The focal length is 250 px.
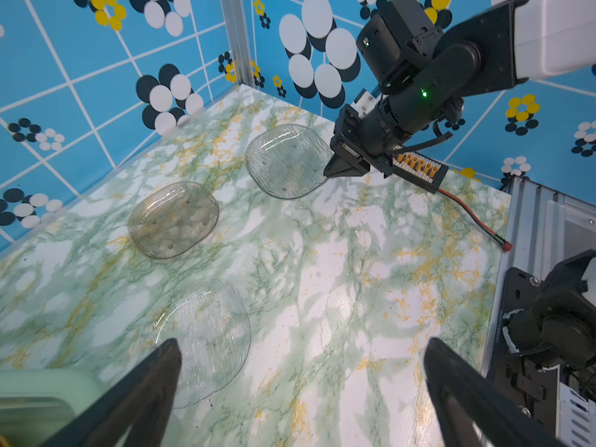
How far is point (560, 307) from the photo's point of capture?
0.260m

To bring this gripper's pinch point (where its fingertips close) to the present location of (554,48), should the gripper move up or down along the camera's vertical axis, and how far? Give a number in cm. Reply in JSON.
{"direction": "up", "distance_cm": 15.4}

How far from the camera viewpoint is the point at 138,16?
470 millimetres

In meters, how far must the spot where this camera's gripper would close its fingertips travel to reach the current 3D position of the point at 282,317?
0.291

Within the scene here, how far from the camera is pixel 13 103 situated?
38.5 cm

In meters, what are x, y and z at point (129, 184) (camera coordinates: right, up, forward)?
(-0.345, 0.075, 0.506)

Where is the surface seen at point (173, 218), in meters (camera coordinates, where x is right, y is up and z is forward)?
(-0.230, 0.010, 0.463)

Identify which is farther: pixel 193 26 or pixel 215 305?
pixel 193 26

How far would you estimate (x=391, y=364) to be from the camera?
34.7cm

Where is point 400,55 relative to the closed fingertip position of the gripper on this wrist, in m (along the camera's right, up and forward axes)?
(0.104, 0.205, 0.147)

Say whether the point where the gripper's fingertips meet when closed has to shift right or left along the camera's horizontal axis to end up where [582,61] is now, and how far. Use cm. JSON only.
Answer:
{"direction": "right", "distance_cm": 18.2}

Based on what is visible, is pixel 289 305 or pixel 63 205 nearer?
pixel 289 305

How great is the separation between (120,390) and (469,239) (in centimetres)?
51.8

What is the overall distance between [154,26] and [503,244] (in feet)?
2.560

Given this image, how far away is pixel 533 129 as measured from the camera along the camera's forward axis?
0.452 m

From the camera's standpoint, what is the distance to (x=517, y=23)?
0.165 metres

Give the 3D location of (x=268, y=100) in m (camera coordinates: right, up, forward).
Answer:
(-0.080, 0.314, 0.659)

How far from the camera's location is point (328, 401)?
1.069 feet

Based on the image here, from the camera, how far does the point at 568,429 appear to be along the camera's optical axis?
308 mm

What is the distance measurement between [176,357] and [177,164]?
20.36 inches

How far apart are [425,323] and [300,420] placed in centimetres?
21.1

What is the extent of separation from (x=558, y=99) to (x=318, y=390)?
57.0 cm

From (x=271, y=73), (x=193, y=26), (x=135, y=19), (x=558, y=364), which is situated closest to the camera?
(x=558, y=364)

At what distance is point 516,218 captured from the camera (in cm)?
46.7

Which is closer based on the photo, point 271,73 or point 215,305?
point 215,305

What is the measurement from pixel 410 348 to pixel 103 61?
698 mm

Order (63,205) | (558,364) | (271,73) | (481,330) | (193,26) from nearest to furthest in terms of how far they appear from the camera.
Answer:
(558,364), (481,330), (63,205), (193,26), (271,73)
